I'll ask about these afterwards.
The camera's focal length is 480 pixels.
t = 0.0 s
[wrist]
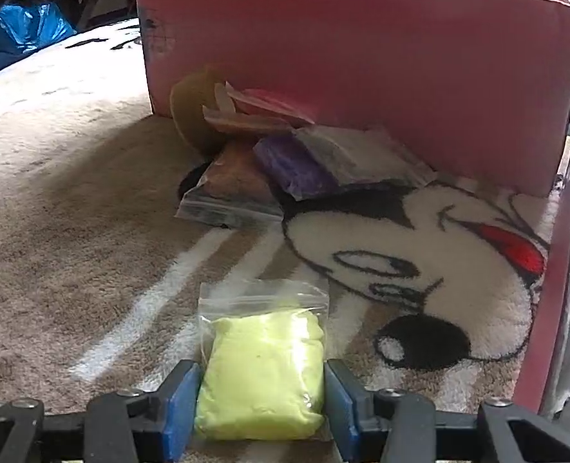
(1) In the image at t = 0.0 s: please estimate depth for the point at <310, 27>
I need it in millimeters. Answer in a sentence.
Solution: Relative to the camera, the point at <310, 27> sits at a depth of 252 mm.
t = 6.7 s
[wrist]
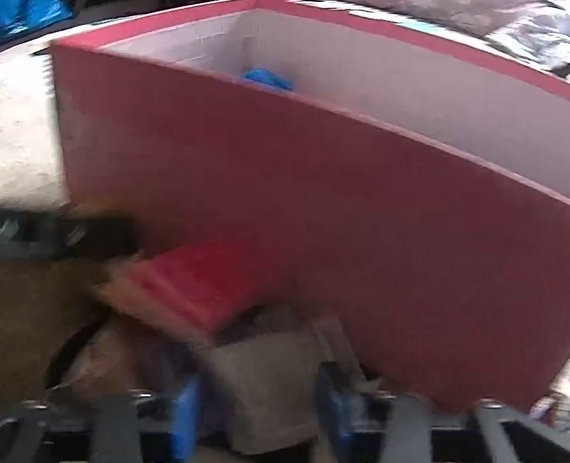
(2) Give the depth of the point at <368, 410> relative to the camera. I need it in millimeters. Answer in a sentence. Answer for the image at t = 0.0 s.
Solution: The estimated depth of the point at <368, 410> from the camera is 96 mm.
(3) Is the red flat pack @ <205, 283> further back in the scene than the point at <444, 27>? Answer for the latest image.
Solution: no
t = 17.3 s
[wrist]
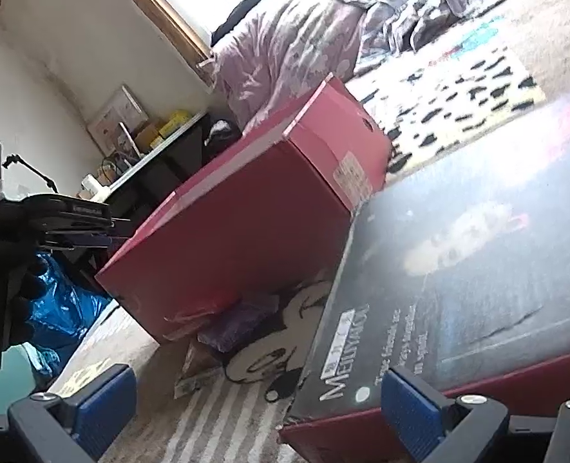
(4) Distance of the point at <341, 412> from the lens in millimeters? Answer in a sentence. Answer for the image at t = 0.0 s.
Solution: Along the camera's viewing axis, the point at <341, 412> is 103 mm out.
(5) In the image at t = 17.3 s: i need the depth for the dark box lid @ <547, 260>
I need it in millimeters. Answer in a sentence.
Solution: From the lens, the dark box lid @ <547, 260> is about 177 mm away.
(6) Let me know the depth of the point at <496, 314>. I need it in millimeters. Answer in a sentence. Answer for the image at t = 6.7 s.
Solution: Looking through the camera, the point at <496, 314> is about 158 mm away.
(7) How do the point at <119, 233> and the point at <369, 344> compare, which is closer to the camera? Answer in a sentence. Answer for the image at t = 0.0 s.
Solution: Between the point at <119, 233> and the point at <369, 344>, the one more in the foreground is the point at <369, 344>.
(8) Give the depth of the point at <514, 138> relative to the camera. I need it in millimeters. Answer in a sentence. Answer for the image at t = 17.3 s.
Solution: The camera is separated from the point at <514, 138> by 275 mm.
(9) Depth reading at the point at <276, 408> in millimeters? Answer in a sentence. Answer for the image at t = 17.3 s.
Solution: Measured from the camera, the point at <276, 408> is 278 mm away.
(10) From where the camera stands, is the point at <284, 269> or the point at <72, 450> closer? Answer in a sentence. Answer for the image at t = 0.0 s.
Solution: Checking the point at <284, 269> against the point at <72, 450>, the one with less depth is the point at <72, 450>.
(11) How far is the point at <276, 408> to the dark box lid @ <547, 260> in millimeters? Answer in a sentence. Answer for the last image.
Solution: Measured in 3D, the distance from the point at <276, 408> to the dark box lid @ <547, 260> is 180 mm.
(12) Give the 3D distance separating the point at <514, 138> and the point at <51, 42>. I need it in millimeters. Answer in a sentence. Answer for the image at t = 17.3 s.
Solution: A straight line from the point at <514, 138> to the point at <51, 42> would be 2604 mm long.
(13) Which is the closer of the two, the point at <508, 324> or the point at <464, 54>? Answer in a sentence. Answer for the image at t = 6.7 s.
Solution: From the camera's viewpoint, the closer of the point at <508, 324> and the point at <464, 54> is the point at <508, 324>.
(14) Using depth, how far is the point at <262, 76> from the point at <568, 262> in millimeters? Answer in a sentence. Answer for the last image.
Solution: In the real scene, the point at <262, 76> and the point at <568, 262> are separated by 1411 mm, point to point.
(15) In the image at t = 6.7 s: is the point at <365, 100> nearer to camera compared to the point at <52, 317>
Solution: no
